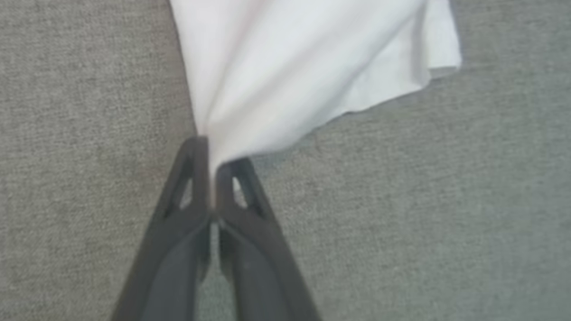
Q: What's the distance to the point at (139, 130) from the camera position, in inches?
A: 5.2
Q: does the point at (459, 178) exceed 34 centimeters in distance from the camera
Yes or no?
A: No.
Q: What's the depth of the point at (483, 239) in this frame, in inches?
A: 6.3
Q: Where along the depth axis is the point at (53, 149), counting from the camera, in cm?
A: 12.6
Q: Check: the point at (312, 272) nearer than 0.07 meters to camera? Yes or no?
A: No.
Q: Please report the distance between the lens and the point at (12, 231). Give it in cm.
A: 12.3
